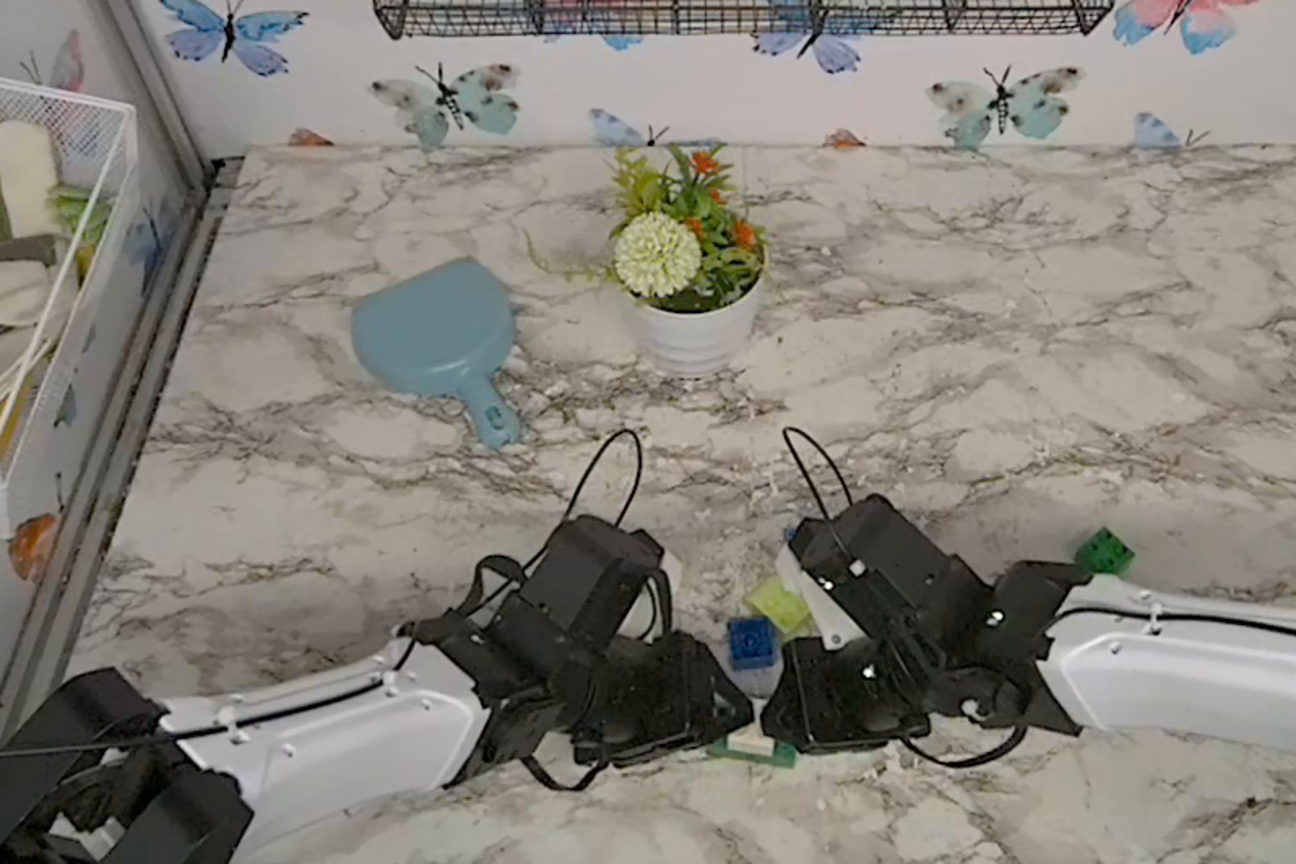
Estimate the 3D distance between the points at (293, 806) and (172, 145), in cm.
86.0
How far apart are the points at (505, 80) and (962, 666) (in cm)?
76.6
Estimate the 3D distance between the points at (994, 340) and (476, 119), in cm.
55.7
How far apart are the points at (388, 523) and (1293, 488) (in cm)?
74.1
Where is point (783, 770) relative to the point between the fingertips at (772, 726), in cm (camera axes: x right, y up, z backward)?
0.9, -3.8, -1.9
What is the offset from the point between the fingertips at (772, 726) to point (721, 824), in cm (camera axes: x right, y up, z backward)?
-3.5, -6.5, 0.5
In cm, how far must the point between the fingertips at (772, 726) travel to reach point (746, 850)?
8.3
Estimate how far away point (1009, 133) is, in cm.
125.3
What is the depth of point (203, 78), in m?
1.182
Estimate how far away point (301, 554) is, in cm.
97.1
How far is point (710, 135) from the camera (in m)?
1.260
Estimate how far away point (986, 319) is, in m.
1.122
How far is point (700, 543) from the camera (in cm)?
97.6
